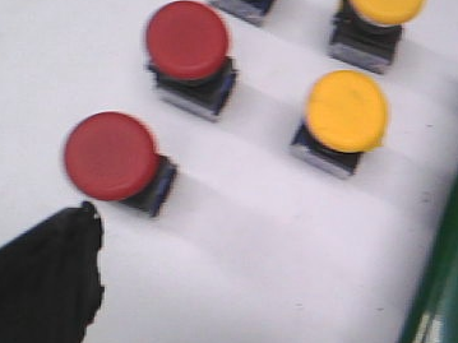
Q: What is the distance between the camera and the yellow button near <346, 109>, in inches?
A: 11.2 in
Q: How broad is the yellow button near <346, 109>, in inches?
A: 1.5 in
